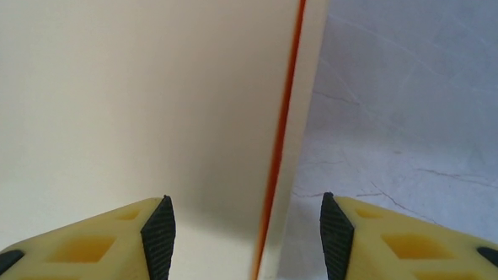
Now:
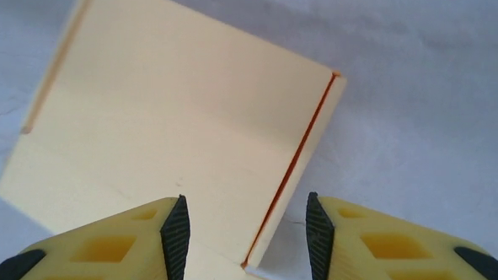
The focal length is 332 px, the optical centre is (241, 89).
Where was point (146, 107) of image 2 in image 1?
[52, 97]
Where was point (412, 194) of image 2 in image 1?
[474, 116]
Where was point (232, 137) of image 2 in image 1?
[180, 106]
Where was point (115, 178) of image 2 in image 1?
[47, 205]
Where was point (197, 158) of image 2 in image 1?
[140, 150]
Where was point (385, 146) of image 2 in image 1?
[418, 57]
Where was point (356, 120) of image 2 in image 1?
[365, 31]
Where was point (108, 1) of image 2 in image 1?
out of view
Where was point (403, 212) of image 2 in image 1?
[466, 146]
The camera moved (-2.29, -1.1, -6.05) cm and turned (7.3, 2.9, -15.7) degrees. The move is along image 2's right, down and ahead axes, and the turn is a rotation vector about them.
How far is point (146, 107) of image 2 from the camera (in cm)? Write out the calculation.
Match in image 1: (52, 97)
Lens distortion: small
With the camera's turn undone = (52, 97) rotated by (-7.3, -2.9, 15.7) degrees = (28, 84)
Shift in x = 28 − 146 = -118 px
Pixels from centre = 28 − 241 = -213 px
Depth = (focal length × move right − pixels from centre × move ahead) / shift = (332 × (-2.29) − (-213) × (-6.05)) / (-118) = (-760.28 − 1288.65) / (-118) = -2048.93 / (-118) = 17.4 cm
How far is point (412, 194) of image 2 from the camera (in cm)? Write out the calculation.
Match in image 1: (474, 116)
Lens distortion: small
With the camera's turn undone = (474, 116) rotated by (-7.3, -2.9, 15.7) degrees = (435, 217)
Shift in x = 435 − 412 = 23 px
Pixels from centre = 435 − 241 = 194 px
Depth = (focal length × move right − pixels from centre × move ahead) / shift = (332 × (-2.29) − 194 × (-6.05)) / 23 = (-760.28 − (-1173.7)) / 23 = 413.42 / 23 = 18.0 cm
